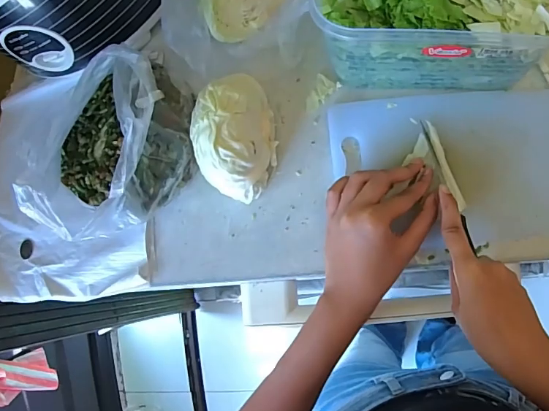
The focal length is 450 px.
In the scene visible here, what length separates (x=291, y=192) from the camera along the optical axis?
426 millimetres

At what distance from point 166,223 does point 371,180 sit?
8.21 inches

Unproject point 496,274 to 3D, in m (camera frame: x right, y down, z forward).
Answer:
(0.167, 0.051, 0.307)

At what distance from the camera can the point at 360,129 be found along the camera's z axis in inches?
16.43

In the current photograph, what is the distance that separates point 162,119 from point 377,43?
0.218 metres

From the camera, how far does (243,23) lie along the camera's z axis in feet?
1.408

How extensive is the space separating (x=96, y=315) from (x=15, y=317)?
21.1 centimetres

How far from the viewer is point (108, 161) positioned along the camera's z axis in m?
0.396

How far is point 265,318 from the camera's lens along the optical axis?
1.417 ft

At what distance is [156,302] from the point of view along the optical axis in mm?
1061

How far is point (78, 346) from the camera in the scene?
53.33 inches

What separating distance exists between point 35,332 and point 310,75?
63.5 cm

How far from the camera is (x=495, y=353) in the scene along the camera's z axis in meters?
0.288

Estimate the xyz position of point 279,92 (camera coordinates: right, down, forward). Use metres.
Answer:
(0.001, -0.113, 0.441)

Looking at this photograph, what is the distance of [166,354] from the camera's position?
1383 mm

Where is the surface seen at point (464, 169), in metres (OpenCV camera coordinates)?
(0.173, -0.036, 0.389)
